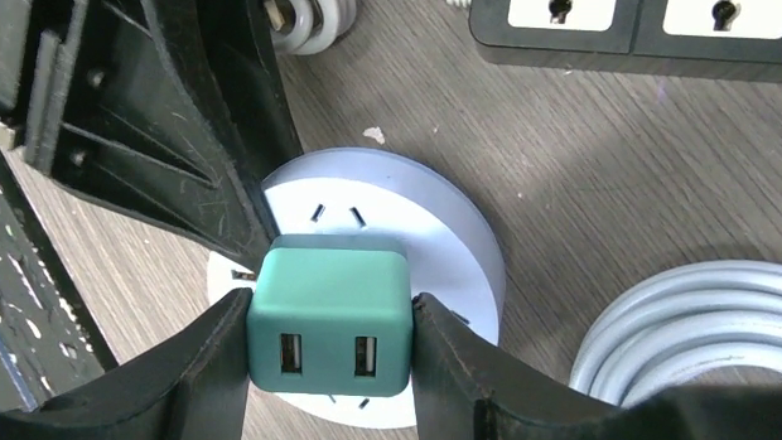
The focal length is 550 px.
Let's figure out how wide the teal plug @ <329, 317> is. Maybe 3.8 cm.
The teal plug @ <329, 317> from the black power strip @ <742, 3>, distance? It comes to 16.2 cm.
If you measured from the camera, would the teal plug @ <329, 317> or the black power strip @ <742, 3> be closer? the teal plug
